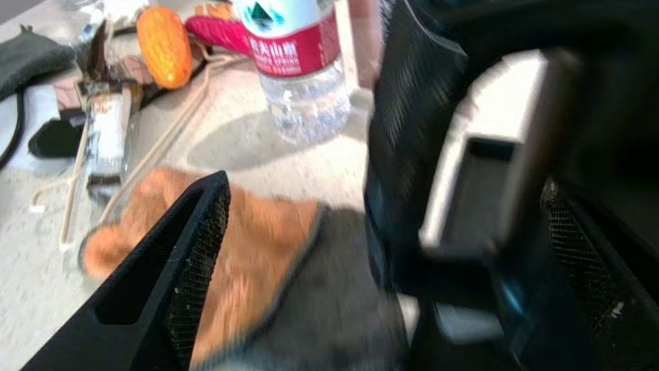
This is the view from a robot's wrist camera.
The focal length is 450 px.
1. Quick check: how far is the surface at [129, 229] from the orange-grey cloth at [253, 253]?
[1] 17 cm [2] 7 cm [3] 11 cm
2
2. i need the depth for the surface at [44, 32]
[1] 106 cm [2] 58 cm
2
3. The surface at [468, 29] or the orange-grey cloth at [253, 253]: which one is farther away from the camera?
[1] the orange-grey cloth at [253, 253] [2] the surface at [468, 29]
1
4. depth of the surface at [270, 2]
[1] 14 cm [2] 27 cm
2
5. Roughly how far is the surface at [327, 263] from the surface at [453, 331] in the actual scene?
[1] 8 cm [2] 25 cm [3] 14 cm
1
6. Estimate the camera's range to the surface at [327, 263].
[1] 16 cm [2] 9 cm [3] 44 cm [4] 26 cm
4
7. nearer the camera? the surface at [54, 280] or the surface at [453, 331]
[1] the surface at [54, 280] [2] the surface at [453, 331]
2
